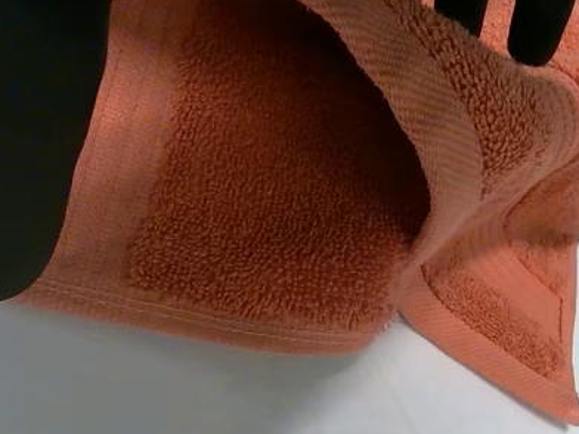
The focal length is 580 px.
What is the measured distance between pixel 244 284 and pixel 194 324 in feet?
0.055

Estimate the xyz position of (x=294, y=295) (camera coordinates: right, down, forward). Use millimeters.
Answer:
(2, 22, 158)

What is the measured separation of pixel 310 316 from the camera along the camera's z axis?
15.7 centimetres

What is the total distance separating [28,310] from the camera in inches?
5.47

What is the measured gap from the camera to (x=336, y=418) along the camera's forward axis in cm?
16.4

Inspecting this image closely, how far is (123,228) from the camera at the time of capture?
0.159 metres

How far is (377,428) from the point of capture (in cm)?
16.9

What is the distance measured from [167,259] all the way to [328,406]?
62 millimetres

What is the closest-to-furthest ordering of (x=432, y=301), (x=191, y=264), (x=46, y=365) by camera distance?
(x=46, y=365), (x=191, y=264), (x=432, y=301)

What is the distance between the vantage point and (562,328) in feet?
0.809

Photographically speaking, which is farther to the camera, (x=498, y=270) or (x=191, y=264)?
(x=498, y=270)

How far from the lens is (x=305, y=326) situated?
0.514 ft

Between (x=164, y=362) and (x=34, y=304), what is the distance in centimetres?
3.3

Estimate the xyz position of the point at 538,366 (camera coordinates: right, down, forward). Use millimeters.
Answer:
(99, 60, 220)

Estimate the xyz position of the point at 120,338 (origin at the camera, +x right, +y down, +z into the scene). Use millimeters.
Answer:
(-41, 30, 145)

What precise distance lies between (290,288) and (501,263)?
0.128 metres

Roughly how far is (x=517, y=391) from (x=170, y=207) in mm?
145

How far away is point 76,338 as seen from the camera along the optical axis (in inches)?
5.50

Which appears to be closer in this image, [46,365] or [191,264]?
[46,365]

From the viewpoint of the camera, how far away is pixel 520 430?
202mm

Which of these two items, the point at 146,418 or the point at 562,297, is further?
the point at 562,297

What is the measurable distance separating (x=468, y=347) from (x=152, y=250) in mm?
121

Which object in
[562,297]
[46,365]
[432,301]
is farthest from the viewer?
[562,297]
